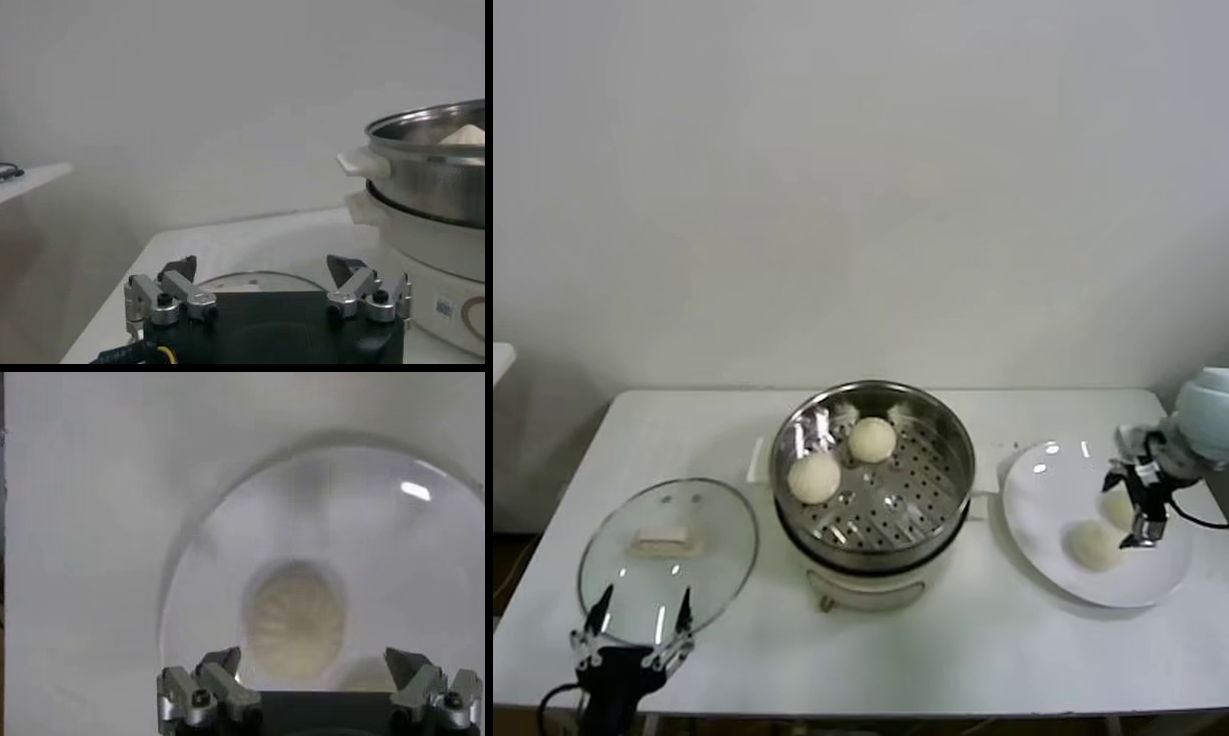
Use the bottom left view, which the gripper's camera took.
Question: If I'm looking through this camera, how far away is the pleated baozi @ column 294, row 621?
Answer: 31.4 centimeters.

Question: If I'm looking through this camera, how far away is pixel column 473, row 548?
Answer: 31.0 centimeters.

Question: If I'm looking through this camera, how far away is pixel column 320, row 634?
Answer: 31.4 centimeters.

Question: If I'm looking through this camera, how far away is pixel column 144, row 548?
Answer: 32.3 centimeters.

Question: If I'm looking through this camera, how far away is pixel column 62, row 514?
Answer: 32.6 centimeters.

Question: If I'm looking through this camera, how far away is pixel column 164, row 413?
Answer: 32.5 centimeters.

